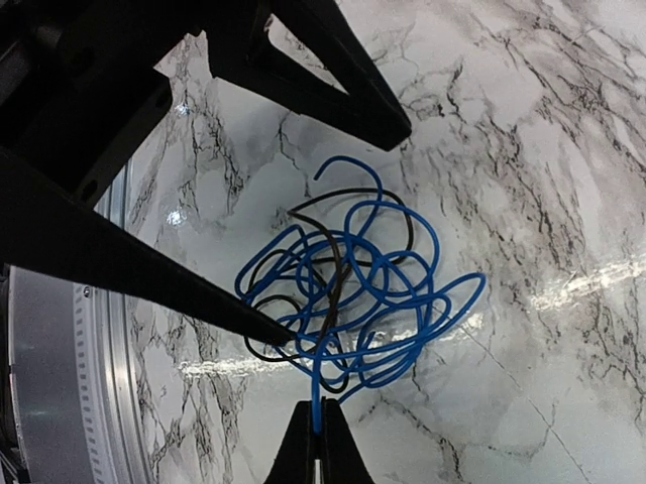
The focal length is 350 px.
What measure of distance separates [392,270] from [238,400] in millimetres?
102

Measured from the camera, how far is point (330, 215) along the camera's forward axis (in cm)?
15.6

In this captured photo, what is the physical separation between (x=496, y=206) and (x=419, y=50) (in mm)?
86

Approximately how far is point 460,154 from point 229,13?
0.100 metres

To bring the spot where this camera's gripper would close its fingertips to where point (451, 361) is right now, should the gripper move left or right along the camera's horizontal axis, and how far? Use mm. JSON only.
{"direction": "right", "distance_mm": 49}

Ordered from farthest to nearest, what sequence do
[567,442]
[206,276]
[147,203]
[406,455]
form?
[147,203] → [206,276] → [406,455] → [567,442]

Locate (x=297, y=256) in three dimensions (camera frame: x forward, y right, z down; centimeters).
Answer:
(15.9, -0.8, 0.8)

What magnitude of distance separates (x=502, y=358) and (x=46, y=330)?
18.51 inches

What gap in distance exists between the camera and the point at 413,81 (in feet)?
0.482

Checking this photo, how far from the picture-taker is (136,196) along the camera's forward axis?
250 millimetres

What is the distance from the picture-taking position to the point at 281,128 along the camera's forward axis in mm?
182

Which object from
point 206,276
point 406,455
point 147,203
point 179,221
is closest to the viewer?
point 406,455

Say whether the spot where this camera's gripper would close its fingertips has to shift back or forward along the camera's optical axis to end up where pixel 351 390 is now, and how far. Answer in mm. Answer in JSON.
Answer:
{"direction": "forward", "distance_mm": 40}

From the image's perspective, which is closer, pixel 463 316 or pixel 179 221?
pixel 463 316

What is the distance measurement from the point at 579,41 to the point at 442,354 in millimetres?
150

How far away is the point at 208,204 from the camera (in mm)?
200

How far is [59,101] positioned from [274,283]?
12.0cm

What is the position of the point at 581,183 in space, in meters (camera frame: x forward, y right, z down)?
(0.102, 0.100, -0.021)

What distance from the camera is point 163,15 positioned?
2.81 inches

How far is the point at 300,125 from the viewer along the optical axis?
176 millimetres

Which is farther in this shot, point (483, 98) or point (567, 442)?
point (483, 98)

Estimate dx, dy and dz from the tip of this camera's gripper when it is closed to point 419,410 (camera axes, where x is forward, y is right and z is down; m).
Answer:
(0.025, 0.039, 0.014)

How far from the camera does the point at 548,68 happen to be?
114 millimetres

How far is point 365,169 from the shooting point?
15.0 centimetres

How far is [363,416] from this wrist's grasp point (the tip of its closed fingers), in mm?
45

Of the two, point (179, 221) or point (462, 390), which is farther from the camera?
point (179, 221)

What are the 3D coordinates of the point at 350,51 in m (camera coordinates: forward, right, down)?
(0.081, 0.009, -0.049)
